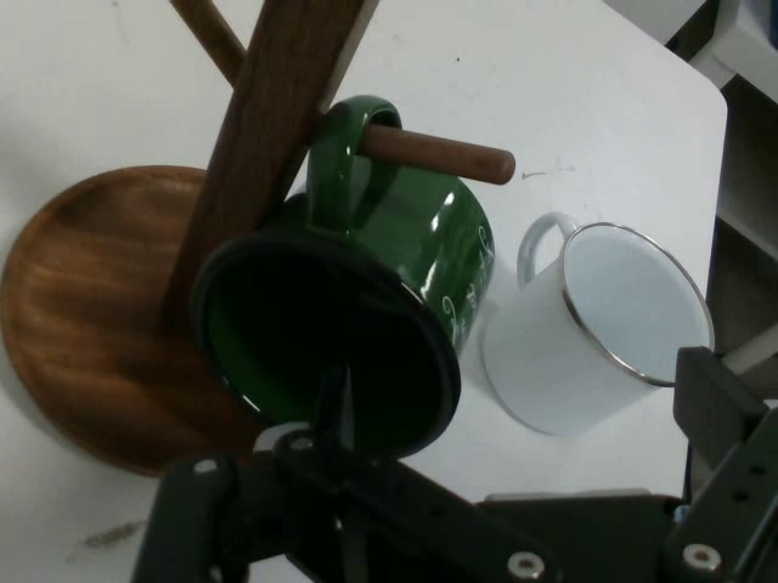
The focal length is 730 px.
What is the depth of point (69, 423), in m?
0.274
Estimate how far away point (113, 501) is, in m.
0.270
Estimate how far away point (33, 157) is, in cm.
32.7
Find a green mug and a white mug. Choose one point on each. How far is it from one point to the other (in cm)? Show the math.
Green mug: at (368, 272), depth ≈ 21.0 cm
White mug: at (627, 328), depth ≈ 37.6 cm
Gap in the image plane ≈ 13.0 cm
Depth gap = 37.6 − 21.0 = 16.6 cm
Total distance = √(gap in the image plane² + depth gap²) = √(13.0² + 16.6²) = 21.1 cm
